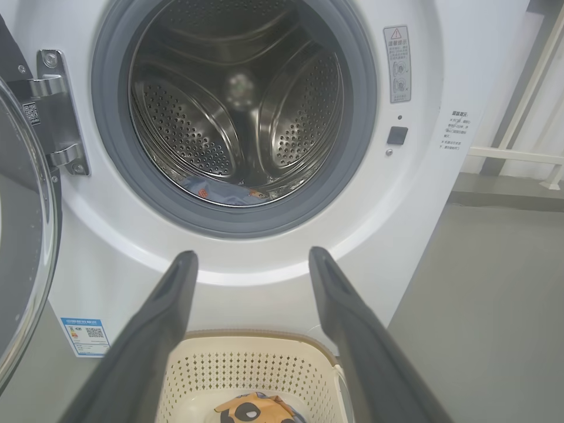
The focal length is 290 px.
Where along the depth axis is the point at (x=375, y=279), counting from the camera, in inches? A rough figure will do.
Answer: 19 inches
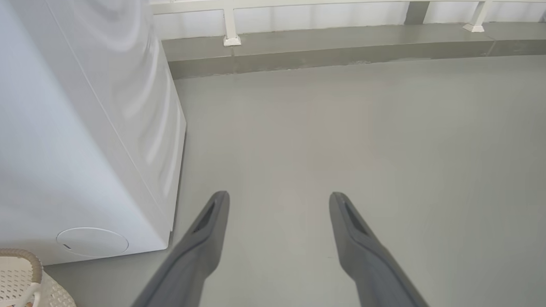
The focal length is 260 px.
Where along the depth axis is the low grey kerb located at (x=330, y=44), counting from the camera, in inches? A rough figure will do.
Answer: 44 inches
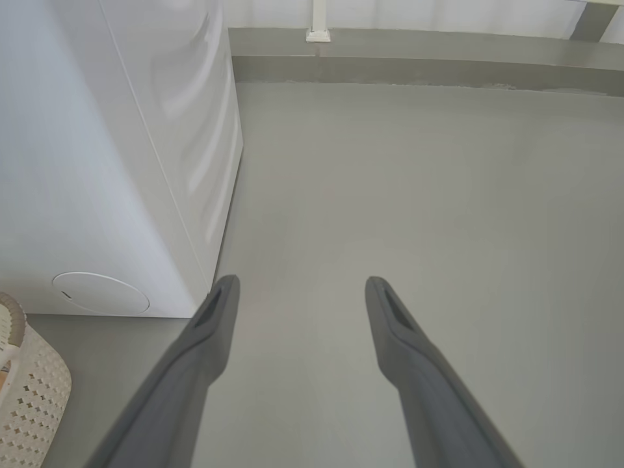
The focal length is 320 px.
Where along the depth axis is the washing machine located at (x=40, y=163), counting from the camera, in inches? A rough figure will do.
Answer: 9 inches
